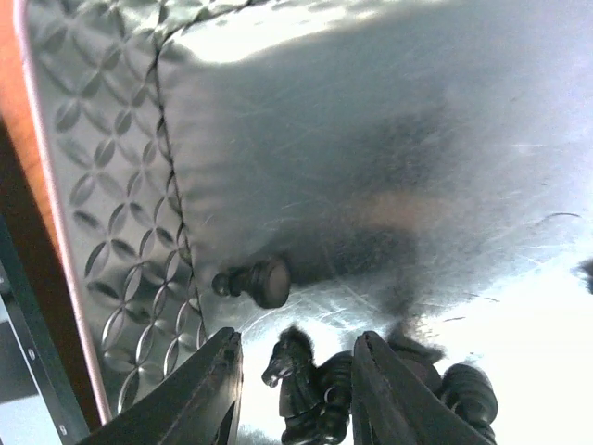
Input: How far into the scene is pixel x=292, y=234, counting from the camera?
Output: Around 112 millimetres.
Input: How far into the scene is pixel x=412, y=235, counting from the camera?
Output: Around 102 millimetres.
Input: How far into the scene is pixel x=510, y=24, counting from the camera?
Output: Around 88 millimetres.
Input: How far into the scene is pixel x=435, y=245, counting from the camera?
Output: Around 101 millimetres.
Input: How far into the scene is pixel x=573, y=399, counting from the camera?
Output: Around 97 millimetres.
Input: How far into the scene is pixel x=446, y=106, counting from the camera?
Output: Around 95 millimetres.
